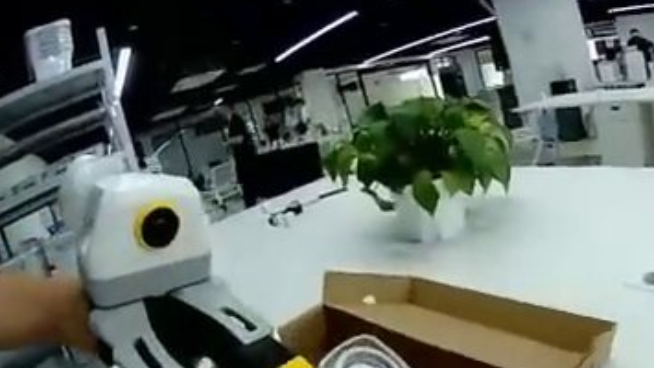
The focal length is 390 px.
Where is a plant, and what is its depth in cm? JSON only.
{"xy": [413, 142], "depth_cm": 66.5}
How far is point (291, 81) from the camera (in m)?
5.91
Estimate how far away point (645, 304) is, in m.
0.37
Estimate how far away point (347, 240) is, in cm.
94.3
